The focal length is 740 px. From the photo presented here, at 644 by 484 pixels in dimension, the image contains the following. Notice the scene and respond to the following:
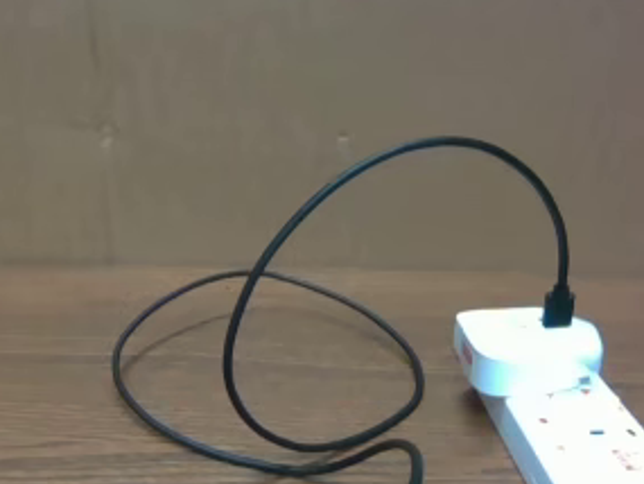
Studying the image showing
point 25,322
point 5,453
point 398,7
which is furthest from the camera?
point 398,7

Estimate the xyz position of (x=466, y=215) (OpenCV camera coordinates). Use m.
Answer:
(0.111, -0.019, 0.617)

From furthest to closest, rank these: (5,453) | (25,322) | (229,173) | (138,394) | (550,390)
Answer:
(229,173)
(25,322)
(138,394)
(550,390)
(5,453)

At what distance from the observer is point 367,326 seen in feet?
1.76

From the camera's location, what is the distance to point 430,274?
62.1cm

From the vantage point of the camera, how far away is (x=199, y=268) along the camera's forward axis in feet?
2.06

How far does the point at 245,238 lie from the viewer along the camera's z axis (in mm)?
622

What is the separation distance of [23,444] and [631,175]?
0.48 metres

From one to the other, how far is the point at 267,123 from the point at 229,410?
248 millimetres

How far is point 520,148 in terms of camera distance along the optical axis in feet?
1.95

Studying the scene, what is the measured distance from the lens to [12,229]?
61.8cm

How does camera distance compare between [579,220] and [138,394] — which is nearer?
[138,394]

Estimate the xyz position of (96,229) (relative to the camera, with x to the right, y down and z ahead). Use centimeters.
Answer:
(-19.6, -1.1, 61.8)

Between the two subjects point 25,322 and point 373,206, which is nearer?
point 25,322

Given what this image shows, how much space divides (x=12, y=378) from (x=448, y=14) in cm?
39.7

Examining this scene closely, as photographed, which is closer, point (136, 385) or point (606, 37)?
point (136, 385)

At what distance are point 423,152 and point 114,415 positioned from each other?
0.32 meters

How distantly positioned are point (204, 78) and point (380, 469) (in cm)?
33.1

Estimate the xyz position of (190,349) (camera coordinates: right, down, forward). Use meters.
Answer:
(-0.091, 0.074, 0.495)

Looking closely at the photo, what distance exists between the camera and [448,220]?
0.62m

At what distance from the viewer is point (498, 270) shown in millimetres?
634

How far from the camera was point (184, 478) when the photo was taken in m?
0.37

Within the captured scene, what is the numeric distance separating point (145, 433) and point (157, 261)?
247 mm
